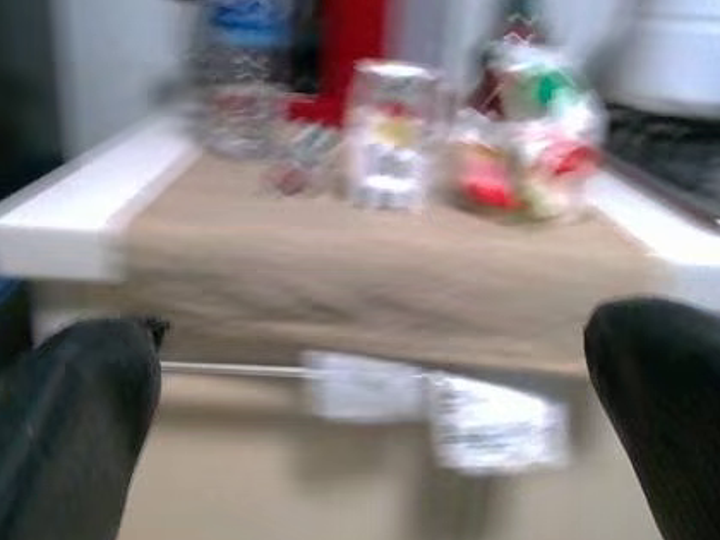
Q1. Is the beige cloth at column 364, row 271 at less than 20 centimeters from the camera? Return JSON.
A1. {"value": false}

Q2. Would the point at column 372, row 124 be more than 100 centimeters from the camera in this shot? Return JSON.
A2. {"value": false}

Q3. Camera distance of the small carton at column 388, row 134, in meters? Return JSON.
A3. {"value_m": 0.485}

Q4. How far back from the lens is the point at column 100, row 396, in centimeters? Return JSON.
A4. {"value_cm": 7.7}

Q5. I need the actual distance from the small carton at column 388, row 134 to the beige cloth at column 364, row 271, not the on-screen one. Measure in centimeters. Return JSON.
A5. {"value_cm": 10.7}

